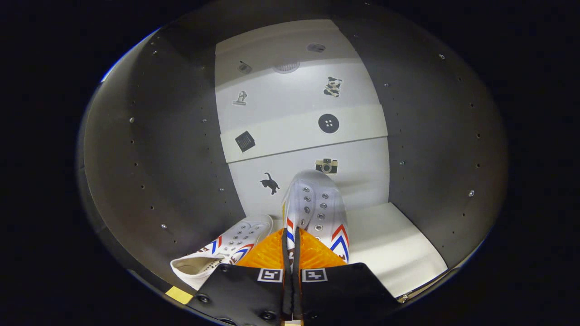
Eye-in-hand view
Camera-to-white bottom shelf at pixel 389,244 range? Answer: 154 mm.
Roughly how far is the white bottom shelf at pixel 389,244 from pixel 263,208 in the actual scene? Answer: 259 mm.
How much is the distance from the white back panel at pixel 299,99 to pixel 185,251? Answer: 342 mm.
